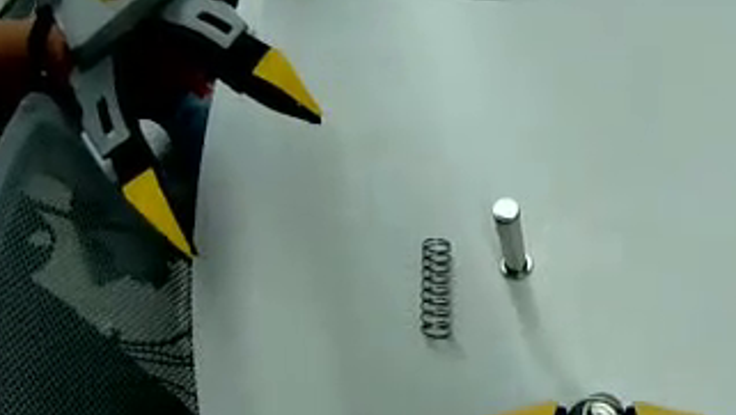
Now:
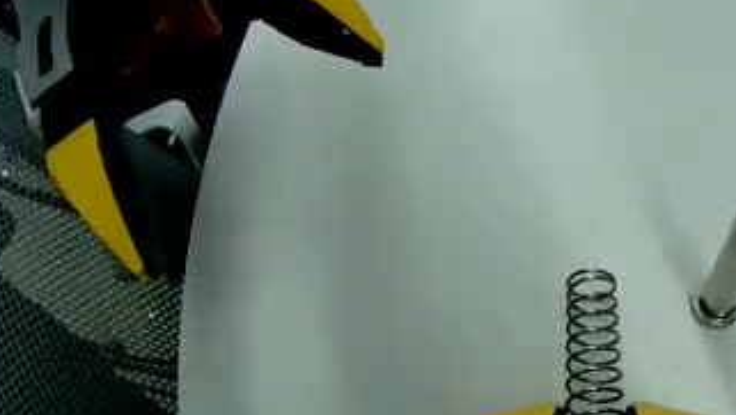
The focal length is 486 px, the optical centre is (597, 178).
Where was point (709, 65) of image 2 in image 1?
[546, 103]
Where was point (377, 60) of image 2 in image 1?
[318, 121]
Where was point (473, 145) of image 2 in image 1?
[384, 166]
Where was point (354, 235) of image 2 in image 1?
[310, 227]
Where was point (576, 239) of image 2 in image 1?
[444, 226]
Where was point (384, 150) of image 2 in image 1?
[327, 170]
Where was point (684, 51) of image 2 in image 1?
[530, 93]
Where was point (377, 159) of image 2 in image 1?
[323, 177]
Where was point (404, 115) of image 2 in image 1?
[340, 146]
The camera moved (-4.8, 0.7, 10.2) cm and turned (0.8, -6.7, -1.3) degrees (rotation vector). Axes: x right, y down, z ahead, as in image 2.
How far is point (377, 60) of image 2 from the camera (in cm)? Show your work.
Same point in image 1: (318, 121)
Lens distortion: too large to triangulate
Depth by eye ≈ 13.6 cm
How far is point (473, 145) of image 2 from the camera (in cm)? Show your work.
Same point in image 1: (384, 166)
Lens distortion: too large to triangulate
Depth by eye ≈ 19.5 cm
